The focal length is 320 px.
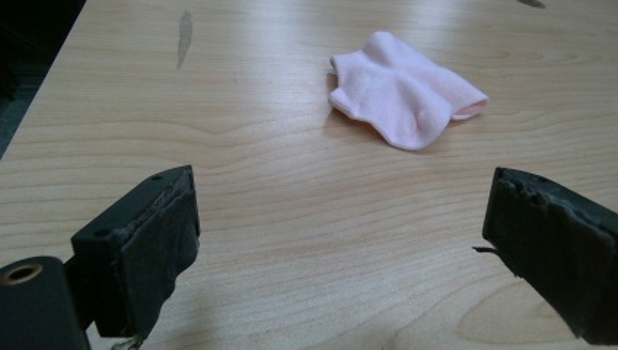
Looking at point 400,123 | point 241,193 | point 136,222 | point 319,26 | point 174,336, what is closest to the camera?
point 136,222

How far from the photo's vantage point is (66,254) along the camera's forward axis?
114mm

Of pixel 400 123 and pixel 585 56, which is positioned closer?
pixel 400 123

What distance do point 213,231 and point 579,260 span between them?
0.116 m

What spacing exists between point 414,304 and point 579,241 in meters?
0.070

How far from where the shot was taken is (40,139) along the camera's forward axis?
147 millimetres

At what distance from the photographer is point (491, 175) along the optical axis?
0.597 feet

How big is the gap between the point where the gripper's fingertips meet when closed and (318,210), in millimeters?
34

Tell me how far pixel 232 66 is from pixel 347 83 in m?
0.080

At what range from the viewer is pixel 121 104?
17.2 centimetres

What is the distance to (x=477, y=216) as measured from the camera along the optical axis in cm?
15.9

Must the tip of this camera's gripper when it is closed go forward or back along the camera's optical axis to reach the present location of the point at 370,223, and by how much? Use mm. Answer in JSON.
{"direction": "forward", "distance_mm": 32}

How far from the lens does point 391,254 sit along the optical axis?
13.6 cm

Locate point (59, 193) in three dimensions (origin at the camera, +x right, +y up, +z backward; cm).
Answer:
(-10.4, -0.7, -13.0)

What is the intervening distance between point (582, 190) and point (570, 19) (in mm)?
387

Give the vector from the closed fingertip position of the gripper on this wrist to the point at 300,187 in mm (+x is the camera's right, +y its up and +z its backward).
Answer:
(-14, 2, -40)

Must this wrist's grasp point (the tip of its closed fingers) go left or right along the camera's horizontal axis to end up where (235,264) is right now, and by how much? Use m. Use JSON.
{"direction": "left", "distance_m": 0.038}

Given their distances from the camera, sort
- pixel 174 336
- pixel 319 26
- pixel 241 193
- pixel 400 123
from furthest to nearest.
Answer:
1. pixel 319 26
2. pixel 400 123
3. pixel 241 193
4. pixel 174 336

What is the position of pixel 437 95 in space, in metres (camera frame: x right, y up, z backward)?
(0.082, 0.051, -0.200)

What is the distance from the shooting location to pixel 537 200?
7.4cm

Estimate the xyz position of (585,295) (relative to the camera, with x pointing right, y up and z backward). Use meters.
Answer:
(0.057, -0.025, -0.064)

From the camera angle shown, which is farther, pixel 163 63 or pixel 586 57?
pixel 586 57

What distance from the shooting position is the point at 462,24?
13.75 inches

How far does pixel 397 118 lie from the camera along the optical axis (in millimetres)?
185

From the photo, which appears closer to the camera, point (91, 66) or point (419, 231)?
point (419, 231)

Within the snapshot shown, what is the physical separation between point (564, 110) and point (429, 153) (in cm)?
15.4

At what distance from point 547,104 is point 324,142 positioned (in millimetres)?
202
